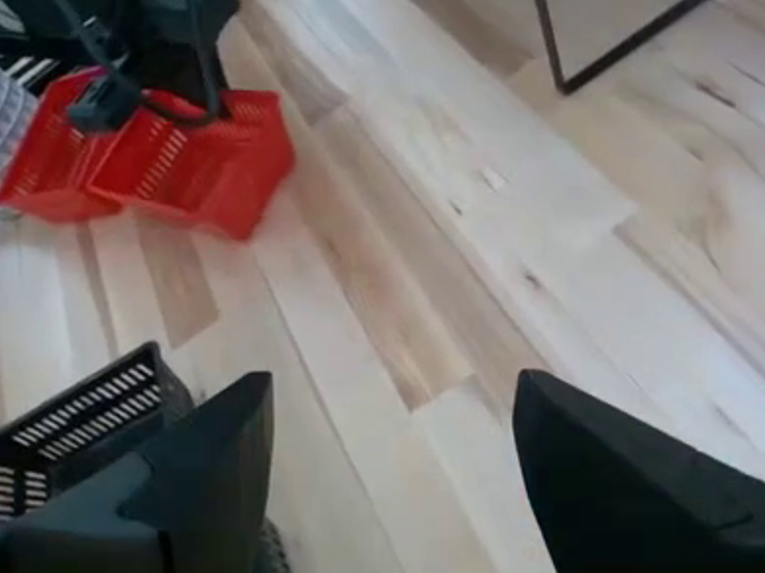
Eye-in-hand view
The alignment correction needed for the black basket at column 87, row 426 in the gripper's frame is 18.7 cm left and 19.2 cm down.
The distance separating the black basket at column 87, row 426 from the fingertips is 39.5 cm.
